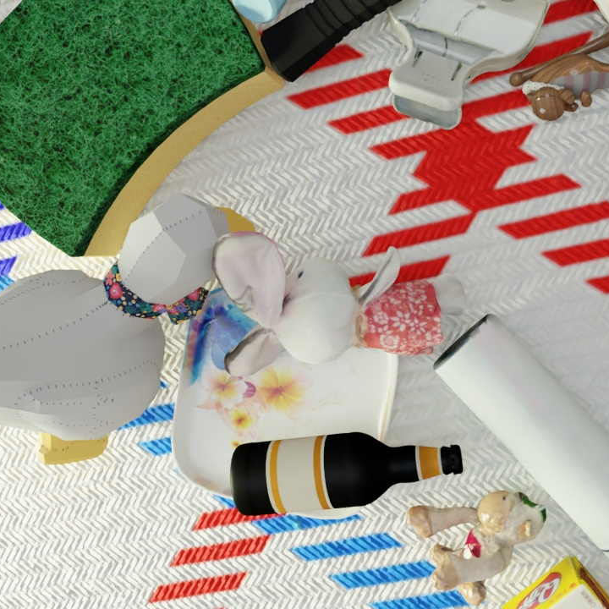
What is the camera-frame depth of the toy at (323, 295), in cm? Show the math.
Edges: (234, 305), (457, 279)
Actual size across the view ≈ 17.2 cm
Size in pixels = √((457 − 234)² + (305 − 279)²) = 225 px
Focal length ≈ 780 px
Distance from the camera = focal length × actual size ÷ size in pixels = 780 × 17.2 ÷ 225 = 59.6 cm
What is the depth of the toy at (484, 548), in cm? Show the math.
Edges: (407, 518), (546, 518)
Actual size across the view ≈ 11.0 cm
Size in pixels = 546 − 407 = 139 px
Distance from the camera = focal length × actual size ÷ size in pixels = 780 × 11.0 ÷ 139 = 61.7 cm
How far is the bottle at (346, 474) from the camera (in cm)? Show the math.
Edges: (231, 484), (462, 459)
Actual size across the view ≈ 18.6 cm
Size in pixels = √((462 − 231)² + (484 − 459)²) = 232 px
Distance from the camera = focal length × actual size ÷ size in pixels = 780 × 18.6 ÷ 232 = 62.5 cm
